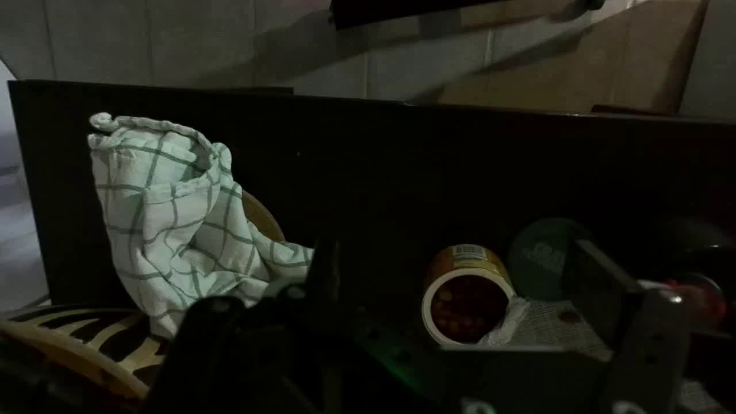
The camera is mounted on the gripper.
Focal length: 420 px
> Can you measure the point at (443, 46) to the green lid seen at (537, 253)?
15.7 in.
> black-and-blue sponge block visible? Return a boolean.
False
